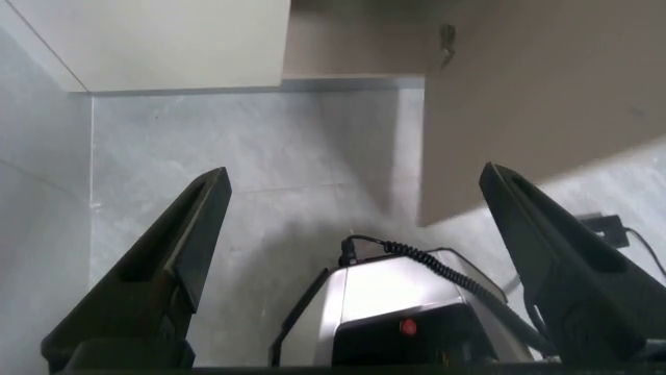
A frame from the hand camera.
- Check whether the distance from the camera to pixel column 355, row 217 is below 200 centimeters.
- Yes
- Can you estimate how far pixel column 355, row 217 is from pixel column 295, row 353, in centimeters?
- 34.6 centimeters
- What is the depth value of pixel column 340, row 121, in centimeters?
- 85.3 centimeters
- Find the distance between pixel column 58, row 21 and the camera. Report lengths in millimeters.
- 454 millimeters
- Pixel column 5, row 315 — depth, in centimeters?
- 46.0 centimeters
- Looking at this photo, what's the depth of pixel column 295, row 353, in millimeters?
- 724 millimeters
